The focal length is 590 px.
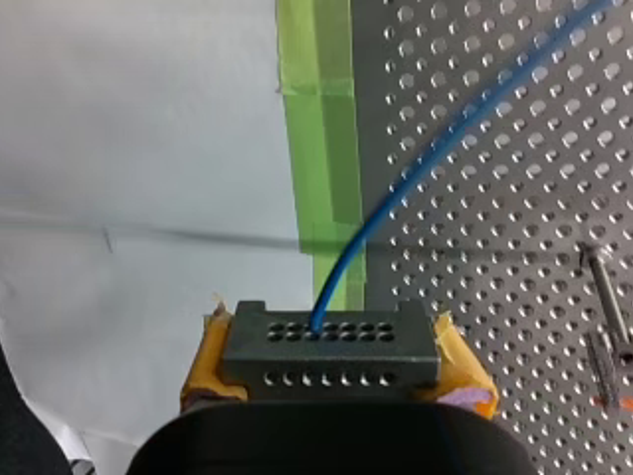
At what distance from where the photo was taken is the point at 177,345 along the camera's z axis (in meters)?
0.534

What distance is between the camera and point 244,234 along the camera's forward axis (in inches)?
18.25

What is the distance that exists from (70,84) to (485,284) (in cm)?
34.4

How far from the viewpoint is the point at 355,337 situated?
0.118 meters

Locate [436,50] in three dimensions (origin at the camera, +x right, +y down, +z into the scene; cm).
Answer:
(7.4, -11.6, 37.5)

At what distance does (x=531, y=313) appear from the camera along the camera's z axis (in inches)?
16.52

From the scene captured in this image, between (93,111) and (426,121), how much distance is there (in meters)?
0.254

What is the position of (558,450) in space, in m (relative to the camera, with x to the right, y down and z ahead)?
(0.184, 0.162, 0.450)

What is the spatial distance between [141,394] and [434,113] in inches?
15.29

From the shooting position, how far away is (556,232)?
1.290 feet

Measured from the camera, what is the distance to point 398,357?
111 mm

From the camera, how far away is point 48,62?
1.504ft

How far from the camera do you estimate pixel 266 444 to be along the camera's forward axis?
0.253ft

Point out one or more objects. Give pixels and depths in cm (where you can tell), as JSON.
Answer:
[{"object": "black connector", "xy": [329, 347], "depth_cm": 11.4}, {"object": "blue cable", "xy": [418, 175]}, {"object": "green tape", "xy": [321, 129], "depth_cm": 41.4}]

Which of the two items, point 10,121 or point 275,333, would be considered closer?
point 275,333

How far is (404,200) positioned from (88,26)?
261 millimetres

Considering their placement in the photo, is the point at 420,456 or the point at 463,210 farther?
the point at 463,210

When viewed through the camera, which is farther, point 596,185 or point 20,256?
point 20,256
